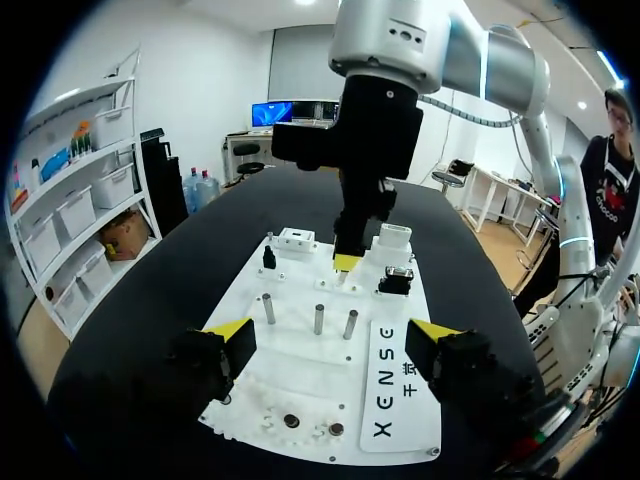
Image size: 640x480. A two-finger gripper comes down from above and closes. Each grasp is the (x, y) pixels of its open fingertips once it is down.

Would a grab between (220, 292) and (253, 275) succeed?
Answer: No

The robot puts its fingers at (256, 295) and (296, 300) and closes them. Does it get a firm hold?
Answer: No

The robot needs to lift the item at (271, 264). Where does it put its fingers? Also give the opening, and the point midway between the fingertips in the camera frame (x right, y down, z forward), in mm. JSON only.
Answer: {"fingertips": [[254, 265], [287, 269]], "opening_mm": 46, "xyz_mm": [-77, 31, 265]}

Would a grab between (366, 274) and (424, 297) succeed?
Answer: Yes

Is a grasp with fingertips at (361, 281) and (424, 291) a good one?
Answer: Yes

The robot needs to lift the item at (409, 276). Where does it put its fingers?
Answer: [[384, 273], [406, 306]]

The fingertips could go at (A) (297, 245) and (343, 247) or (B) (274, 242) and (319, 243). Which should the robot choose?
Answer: B

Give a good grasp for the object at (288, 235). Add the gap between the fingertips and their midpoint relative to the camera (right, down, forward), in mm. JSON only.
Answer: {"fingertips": [[271, 240], [324, 246]], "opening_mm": 89, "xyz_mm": [-52, -1, 334]}

